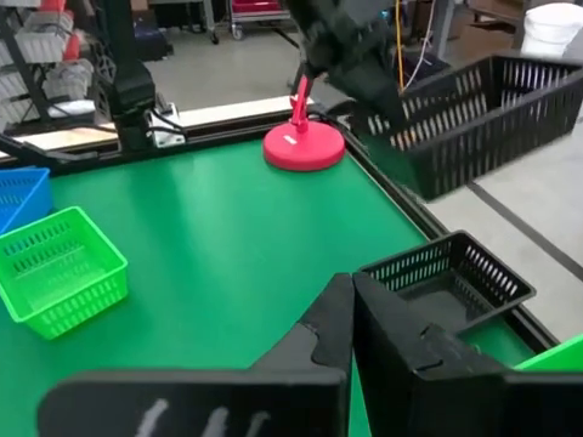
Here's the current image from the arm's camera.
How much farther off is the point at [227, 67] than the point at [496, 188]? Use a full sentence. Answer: The camera's distance to the point at [227, 67] is greater than its distance to the point at [496, 188] by 1.44m.
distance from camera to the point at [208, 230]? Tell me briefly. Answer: The point at [208, 230] lies at roughly 0.56m from the camera.
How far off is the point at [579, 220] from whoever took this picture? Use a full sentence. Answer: The image puts the point at [579, 220] at a depth of 1.86m.
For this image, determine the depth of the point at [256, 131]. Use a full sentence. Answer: In this image, the depth of the point at [256, 131] is roughly 0.76m.
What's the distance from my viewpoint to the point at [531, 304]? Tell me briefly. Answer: The point at [531, 304] is at a depth of 1.48m.
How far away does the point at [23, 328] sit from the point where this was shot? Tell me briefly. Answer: From the lens, the point at [23, 328] is about 0.44m away.
